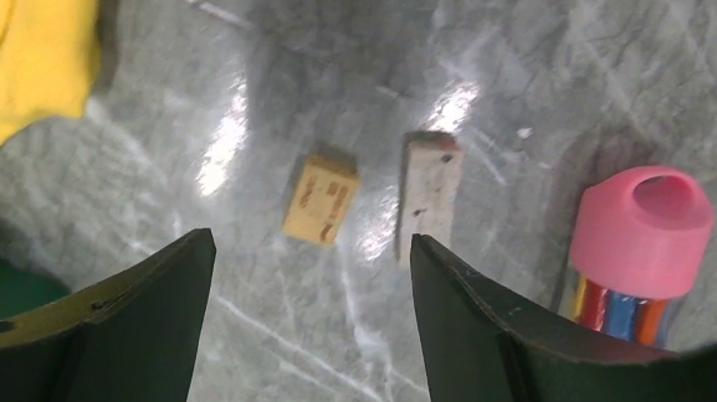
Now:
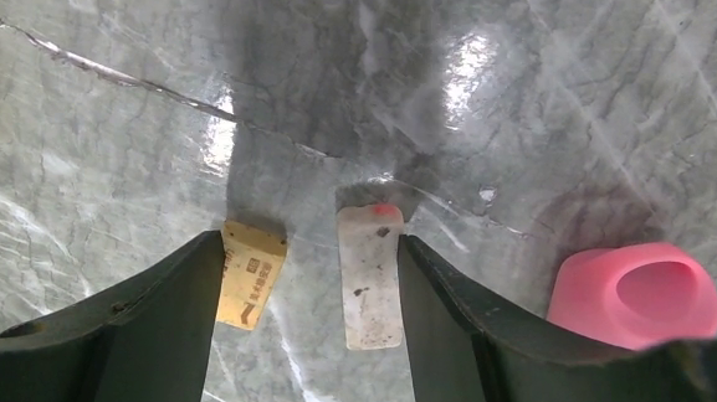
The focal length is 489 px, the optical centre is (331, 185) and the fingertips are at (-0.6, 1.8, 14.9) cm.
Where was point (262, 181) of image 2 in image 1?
[344, 118]
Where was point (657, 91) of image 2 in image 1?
[656, 46]
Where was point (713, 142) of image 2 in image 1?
[699, 89]
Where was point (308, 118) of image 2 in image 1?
[388, 63]
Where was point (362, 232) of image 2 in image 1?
[430, 157]
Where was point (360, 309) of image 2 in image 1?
[417, 229]
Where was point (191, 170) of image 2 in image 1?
[287, 107]
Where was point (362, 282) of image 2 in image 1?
[422, 203]
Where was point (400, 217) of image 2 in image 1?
[459, 147]
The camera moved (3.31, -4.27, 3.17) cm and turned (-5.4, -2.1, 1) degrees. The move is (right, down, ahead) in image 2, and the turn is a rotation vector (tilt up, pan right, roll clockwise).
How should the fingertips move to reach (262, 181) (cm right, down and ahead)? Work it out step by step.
In image 1: (344, 118)
Lens distortion: small
Without the rotation = (344, 118) rotated by (5.4, 2.1, -1) degrees = (361, 70)
Shift in y = 70 − 181 = -111 px
Pixels from centre = 70 − 185 = -115 px
Depth = (focal length × move down − pixels from centre × move ahead) / shift = (489 × (-4.27) − (-115) × 3.17) / (-111) = (-2088.03 − (-364.55)) / (-111) = -1723.48 / (-111) = 15.5 cm
Right of the camera = (x − centre x) × depth / focal length = (262 − 331) × 15.5 / 489 = -2.2 cm
Down from the camera = (y − centre y) × depth / focal length = (181 − 185) × 15.5 / 489 = -0.1 cm
From the fingertips = (right, down, depth) − fingertips = (-2.2, -0.1, 15.5) − (-0.6, 1.8, 14.9) = (-1.6, -1.9, 0.6) cm
Between the fingers? no
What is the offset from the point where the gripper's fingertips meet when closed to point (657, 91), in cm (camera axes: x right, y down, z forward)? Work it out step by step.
In image 1: (656, 46)
Lens distortion: small
Without the rotation = (656, 46) rotated by (5.4, 2.1, -1) degrees = (691, -16)
Shift in y = -16 − 91 = -107 px
Pixels from centre = -16 − 185 = -201 px
Depth = (focal length × move down − pixels from centre × move ahead) / shift = (489 × (-4.27) − (-201) × 3.17) / (-107) = (-2088.03 − (-637.17)) / (-107) = -1450.86 / (-107) = 13.6 cm
Right of the camera ≈ 9.2 cm
Down from the camera ≈ -2.7 cm
From the fingertips = (right, down, depth) − fingertips = (9.2, -2.7, 13.6) − (-0.6, 1.8, 14.9) = (9.8, -4.5, -1.3) cm
Between the fingers? no
